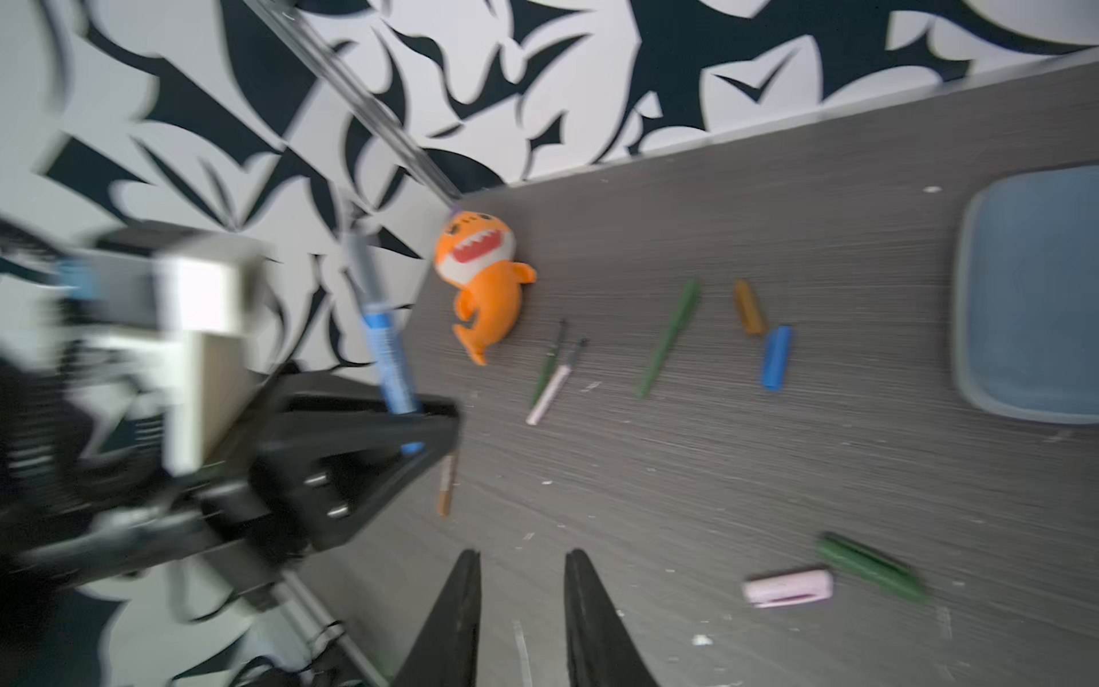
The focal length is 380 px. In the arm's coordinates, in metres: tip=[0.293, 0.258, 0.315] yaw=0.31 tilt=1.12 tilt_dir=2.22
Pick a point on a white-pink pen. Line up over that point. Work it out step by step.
White-pink pen: pixel (556, 387)
Spot straight below the gripper: (732, 585)
Error right in the picture ≈ -0.150 m
Error up in the picture ≈ 0.204 m
Picture right, in the arm's axes = (cos(yaw), sin(yaw)) = (cos(0.31), sin(0.31)) = (0.952, 0.305)
Picture up, in the arm's axes = (-sin(yaw), cos(yaw)) = (-0.305, 0.952)
Move = error right × picture right + error up × picture up = -0.150 × (0.952, 0.305) + 0.204 × (-0.305, 0.952) = (-0.205, 0.148) m
Target = tip + move = (0.293, 0.258) + (-0.205, 0.148) = (0.088, 0.406) m
Distance to move = √((-0.205)² + 0.148²) = 0.253 m
Lined up already (within 0.02 m)? 0.253 ≥ 0.02, so no
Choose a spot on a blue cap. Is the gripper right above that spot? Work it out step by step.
Blue cap: pixel (777, 358)
Spot straight below the gripper: (732, 585)
Error right in the picture ≈ 0.084 m
Error up in the picture ≈ 0.167 m
Picture right, in the arm's axes = (cos(yaw), sin(yaw)) = (cos(0.31), sin(0.31)) = (0.952, 0.305)
Picture up, in the arm's axes = (-sin(yaw), cos(yaw)) = (-0.305, 0.952)
Move = error right × picture right + error up × picture up = 0.084 × (0.952, 0.305) + 0.167 × (-0.305, 0.952) = (0.029, 0.185) m
Target = tip + move = (0.293, 0.258) + (0.029, 0.185) = (0.322, 0.443) m
Distance to move = √(0.029² + 0.185²) = 0.187 m
Lined up (within 0.02 m)? 0.187 ≥ 0.02, so no
